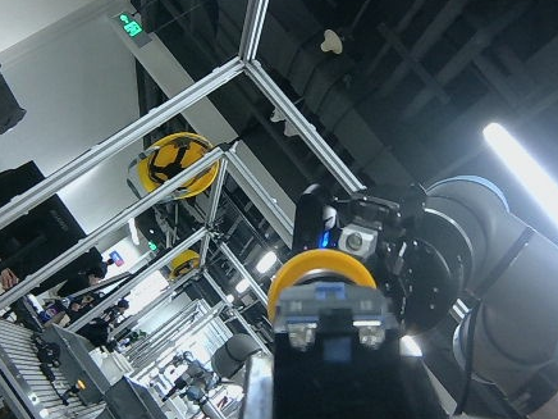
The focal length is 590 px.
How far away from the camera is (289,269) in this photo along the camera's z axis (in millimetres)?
208

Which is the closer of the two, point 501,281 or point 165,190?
point 501,281

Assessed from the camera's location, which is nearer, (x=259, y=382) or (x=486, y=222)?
(x=259, y=382)

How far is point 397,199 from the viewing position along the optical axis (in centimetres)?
33.3

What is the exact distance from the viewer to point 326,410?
0.142 m

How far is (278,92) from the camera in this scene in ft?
4.488

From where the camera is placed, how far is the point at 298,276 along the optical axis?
0.678ft

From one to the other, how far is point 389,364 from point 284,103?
125.2cm

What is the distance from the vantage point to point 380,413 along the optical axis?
5.58 inches

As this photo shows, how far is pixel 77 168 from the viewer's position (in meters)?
1.295

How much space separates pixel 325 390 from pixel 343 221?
0.965 feet

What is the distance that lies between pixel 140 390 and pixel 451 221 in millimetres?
1759

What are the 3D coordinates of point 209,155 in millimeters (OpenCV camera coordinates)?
(-223, -173, 1898)

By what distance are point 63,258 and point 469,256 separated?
63.25 inches

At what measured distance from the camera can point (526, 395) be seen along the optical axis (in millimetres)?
565

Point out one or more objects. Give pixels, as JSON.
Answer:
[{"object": "green sign", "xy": [133, 24]}, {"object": "white wall", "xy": [40, 9]}]

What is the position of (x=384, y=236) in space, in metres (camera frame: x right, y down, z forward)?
(0.058, 0.015, 0.326)

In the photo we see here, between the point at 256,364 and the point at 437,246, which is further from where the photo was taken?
the point at 437,246
